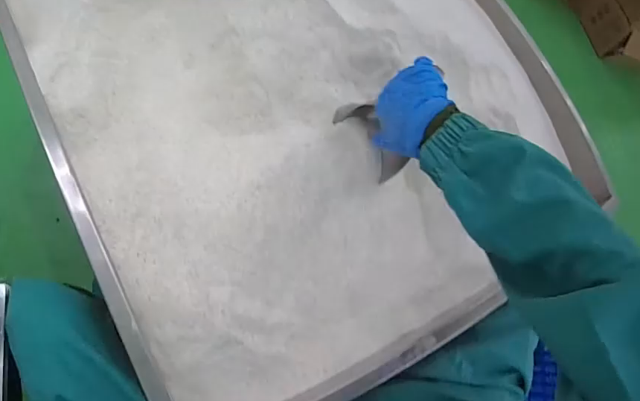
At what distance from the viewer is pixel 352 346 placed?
0.525 meters

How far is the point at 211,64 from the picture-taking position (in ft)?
1.851

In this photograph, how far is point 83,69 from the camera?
48.1cm

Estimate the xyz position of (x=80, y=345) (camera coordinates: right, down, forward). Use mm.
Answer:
(-224, 137, 375)

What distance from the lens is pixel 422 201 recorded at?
2.103 ft

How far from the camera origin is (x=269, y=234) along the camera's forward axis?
1.697 feet

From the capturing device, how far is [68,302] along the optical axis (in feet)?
1.288

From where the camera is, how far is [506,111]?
629 mm

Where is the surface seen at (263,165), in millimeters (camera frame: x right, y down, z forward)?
(-65, -41, 536)

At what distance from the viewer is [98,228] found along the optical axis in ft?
1.349

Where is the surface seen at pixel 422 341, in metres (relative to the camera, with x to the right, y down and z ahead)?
(0.116, 0.141, 0.467)

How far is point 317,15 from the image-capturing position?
22.43 inches
